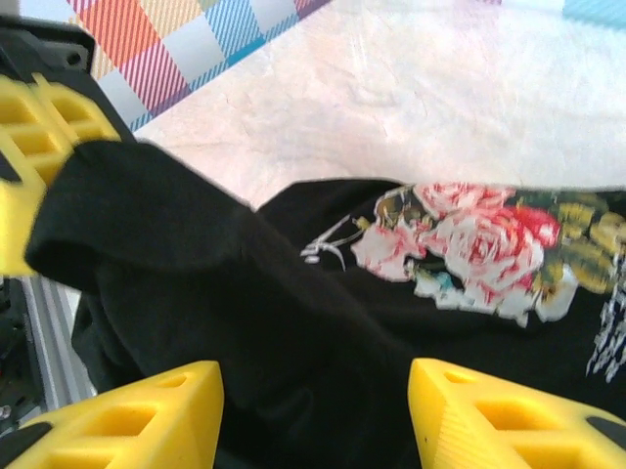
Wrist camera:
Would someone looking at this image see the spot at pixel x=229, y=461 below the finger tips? Yes.
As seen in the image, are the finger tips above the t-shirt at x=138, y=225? No.
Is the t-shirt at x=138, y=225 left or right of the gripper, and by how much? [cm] 4.6 centimetres to the left.
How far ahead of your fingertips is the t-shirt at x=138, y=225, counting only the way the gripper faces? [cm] 2.2 centimetres.
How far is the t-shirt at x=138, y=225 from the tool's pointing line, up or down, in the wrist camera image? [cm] 3.1 centimetres up.
